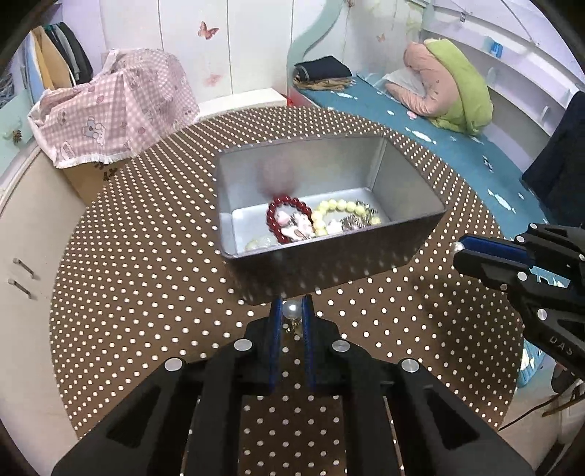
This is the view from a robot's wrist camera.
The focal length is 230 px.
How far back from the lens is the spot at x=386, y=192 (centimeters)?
~19.6 cm.

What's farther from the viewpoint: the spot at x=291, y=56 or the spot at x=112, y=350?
The spot at x=291, y=56.

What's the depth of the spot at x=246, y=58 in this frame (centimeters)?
~105.1 cm.

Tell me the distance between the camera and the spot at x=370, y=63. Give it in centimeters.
~124.6 cm.

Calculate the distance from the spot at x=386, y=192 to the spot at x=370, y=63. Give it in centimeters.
~178.4 cm.

